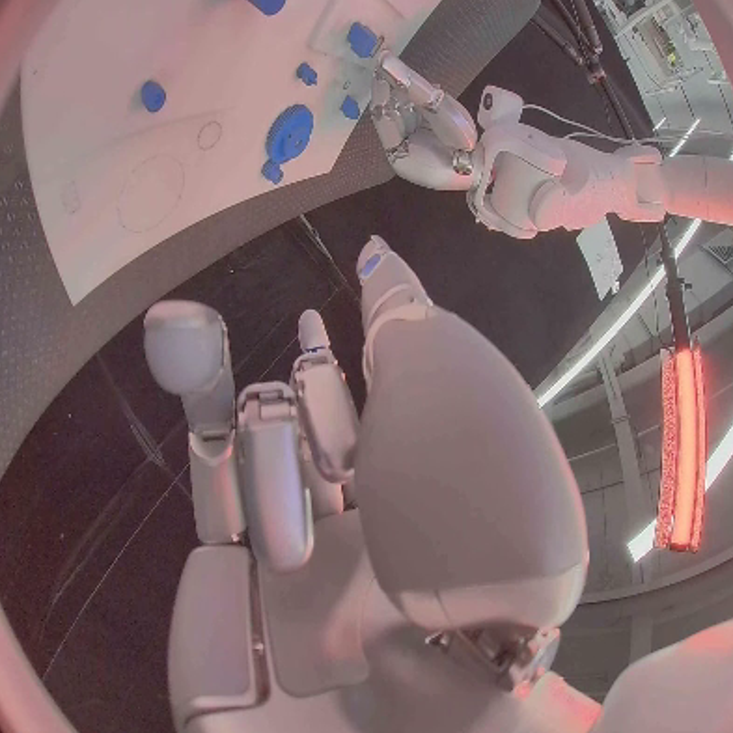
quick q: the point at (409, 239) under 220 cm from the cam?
yes

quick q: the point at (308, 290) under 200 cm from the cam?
yes

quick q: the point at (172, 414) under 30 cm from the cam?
no

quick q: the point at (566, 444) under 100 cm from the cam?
no

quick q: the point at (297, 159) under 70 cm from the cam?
yes

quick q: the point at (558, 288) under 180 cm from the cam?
yes

